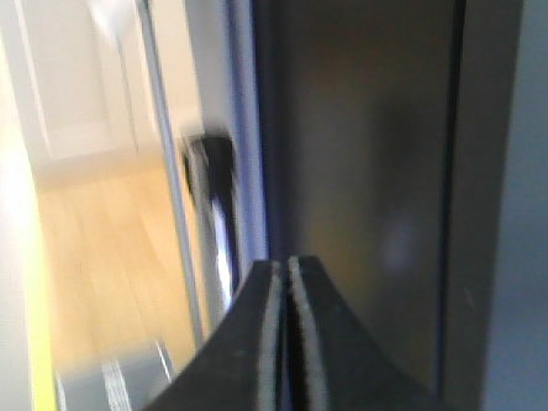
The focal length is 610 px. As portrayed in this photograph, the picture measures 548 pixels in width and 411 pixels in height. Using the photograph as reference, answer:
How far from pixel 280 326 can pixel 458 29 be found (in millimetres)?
501

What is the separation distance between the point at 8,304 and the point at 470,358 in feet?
5.759

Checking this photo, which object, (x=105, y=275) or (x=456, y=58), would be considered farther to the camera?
(x=105, y=275)

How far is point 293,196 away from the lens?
3.394ft

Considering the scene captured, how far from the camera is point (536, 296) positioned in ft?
2.060

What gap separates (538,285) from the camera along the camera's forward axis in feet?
2.044

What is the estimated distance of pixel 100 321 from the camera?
1.930 m

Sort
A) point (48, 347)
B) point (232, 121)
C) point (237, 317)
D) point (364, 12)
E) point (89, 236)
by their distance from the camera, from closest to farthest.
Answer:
point (237, 317), point (364, 12), point (232, 121), point (48, 347), point (89, 236)

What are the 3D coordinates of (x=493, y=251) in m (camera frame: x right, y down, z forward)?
(0.206, 0.042, 0.582)

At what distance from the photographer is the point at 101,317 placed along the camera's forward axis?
1941 mm

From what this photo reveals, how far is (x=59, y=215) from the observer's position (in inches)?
100.20

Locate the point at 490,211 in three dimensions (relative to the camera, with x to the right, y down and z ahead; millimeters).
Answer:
(200, 5, 566)

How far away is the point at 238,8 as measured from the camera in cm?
97.4

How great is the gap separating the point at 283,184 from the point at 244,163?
94 mm

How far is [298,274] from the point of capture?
0.110m

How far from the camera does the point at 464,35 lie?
0.528 metres

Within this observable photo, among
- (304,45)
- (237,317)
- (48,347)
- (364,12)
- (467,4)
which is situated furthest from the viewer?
(48,347)

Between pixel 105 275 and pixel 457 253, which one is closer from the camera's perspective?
pixel 457 253

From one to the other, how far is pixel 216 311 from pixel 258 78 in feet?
1.311

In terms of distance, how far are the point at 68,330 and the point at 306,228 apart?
1.166 metres

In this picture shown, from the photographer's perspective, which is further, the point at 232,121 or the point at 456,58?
the point at 232,121

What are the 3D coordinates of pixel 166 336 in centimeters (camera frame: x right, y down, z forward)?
(-31.6, 38.0, 184.4)

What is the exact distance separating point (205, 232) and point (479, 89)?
46.1 cm
